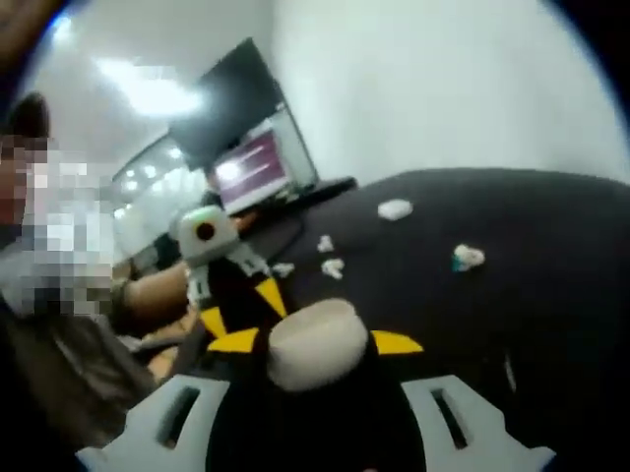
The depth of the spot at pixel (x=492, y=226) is 16.8 centimetres.
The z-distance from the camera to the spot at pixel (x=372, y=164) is 105.3 centimetres.
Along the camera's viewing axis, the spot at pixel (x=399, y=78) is 51.6 centimetres out.
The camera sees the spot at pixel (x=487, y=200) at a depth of 22.8 centimetres.
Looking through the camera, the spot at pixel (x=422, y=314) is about 12.2 centimetres away.
